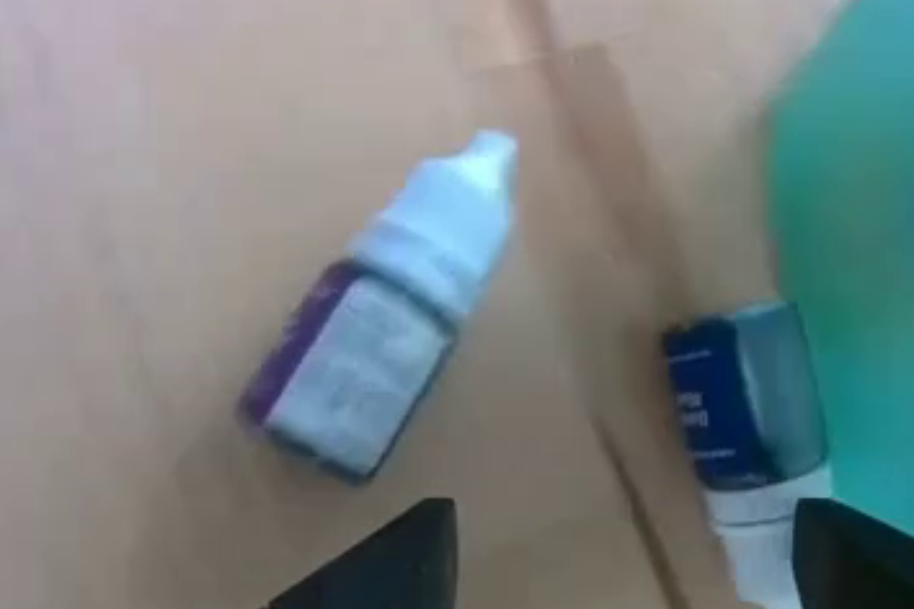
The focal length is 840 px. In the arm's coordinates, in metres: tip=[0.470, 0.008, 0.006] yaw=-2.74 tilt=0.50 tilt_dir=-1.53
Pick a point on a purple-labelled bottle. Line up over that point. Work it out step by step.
Purple-labelled bottle: pixel (370, 308)
Where the gripper would land: (621, 540)
Offset right in the image ~ -0.036 m
Offset up in the image ~ 0.030 m
Image right, in the arm's axes = (cos(yaw), sin(yaw)) = (cos(-2.74), sin(-2.74)) = (-0.920, -0.391)
Image up, in the arm's axes = (-sin(yaw), cos(yaw)) = (0.391, -0.920)
Move = offset right * image right + offset up * image up = -0.036 * (-0.920, -0.391) + 0.030 * (0.391, -0.920) = (0.045, -0.014) m
Goal = tip + move = (0.470, 0.008) + (0.045, -0.014) = (0.515, -0.006) m
Distance to move = sqrt(0.045**2 + (-0.014)**2) = 0.047 m
Lined up before moving (within 0.02 m)? 0.047 >= 0.02, so no
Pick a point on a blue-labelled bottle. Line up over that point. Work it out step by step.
Blue-labelled bottle: pixel (739, 445)
Where the gripper would land: (621, 540)
Offset right in the image ~ 0.012 m
Offset up in the image ~ 0.013 m
Image right, in the arm's axes = (cos(yaw), sin(yaw)) = (cos(-2.74), sin(-2.74)) = (-0.920, -0.391)
Image up, in the arm's axes = (-sin(yaw), cos(yaw)) = (0.391, -0.920)
Move = offset right * image right + offset up * image up = 0.012 * (-0.920, -0.391) + 0.013 * (0.391, -0.920) = (-0.006, -0.017) m
Goal = tip + move = (0.470, 0.008) + (-0.006, -0.017) = (0.464, -0.009) m
Distance to move = sqrt((-0.006)**2 + (-0.017)**2) = 0.018 m
Lined up before moving (within 0.02 m)? 0.018 < 0.02, so yes
